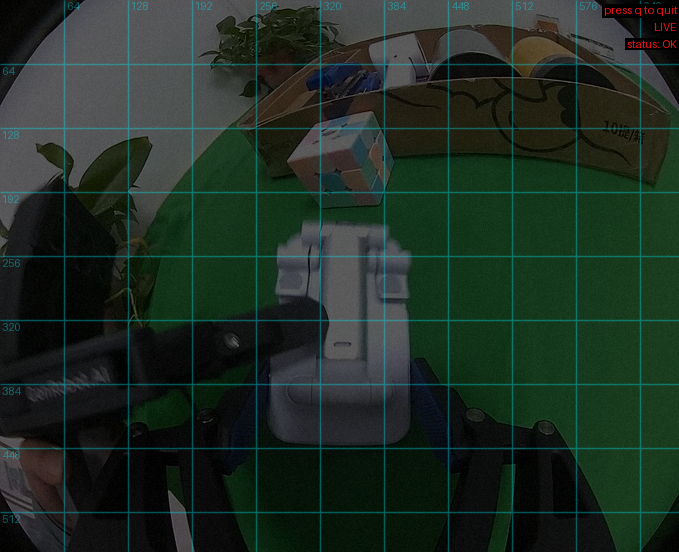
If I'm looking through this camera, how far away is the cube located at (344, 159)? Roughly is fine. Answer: ~16 cm
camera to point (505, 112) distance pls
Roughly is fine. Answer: ~13 cm
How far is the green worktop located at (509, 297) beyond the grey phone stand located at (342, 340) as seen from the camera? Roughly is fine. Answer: ~3 cm
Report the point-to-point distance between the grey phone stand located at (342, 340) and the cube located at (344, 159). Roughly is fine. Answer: ~13 cm
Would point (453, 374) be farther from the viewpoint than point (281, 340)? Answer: yes
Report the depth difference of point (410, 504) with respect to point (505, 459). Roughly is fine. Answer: ~3 cm
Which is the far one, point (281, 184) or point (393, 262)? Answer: point (281, 184)
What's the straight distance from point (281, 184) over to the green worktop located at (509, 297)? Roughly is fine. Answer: ~26 cm
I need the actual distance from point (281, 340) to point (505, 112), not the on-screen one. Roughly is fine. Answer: ~21 cm
